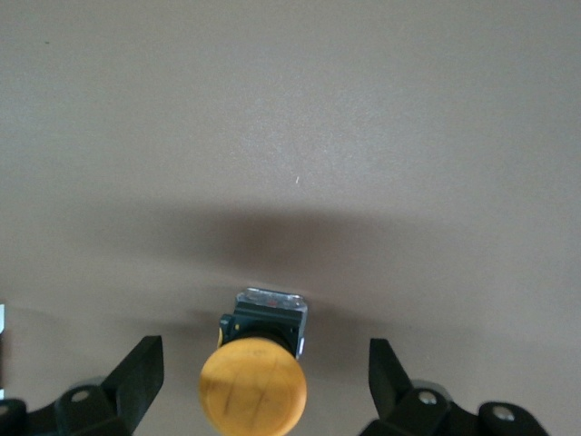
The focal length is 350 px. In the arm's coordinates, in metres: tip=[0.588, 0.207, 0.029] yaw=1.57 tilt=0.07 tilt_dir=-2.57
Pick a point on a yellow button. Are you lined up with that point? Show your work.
Yellow button: pixel (253, 388)
Where the gripper would land: (269, 347)
Gap right in the image ~ -0.002 m
Gap up in the image ~ 0.003 m
Image right, in the arm's axes = (cos(yaw), sin(yaw)) = (cos(1.57), sin(1.57)) = (0.001, 1.000)
Image up, in the arm's axes = (-sin(yaw), cos(yaw)) = (-1.000, 0.001)
Move = gap right * image right + gap up * image up = -0.002 * (0.001, 1.000) + 0.003 * (-1.000, 0.001) = (-0.003, -0.002) m
New position = tip + move = (0.588, 0.207) + (-0.003, -0.002) = (0.585, 0.205) m
Distance to move = sqrt((-0.003)**2 + (-0.002)**2) = 0.004 m
Lined up (within 0.02 m)? 0.004 < 0.02, so yes
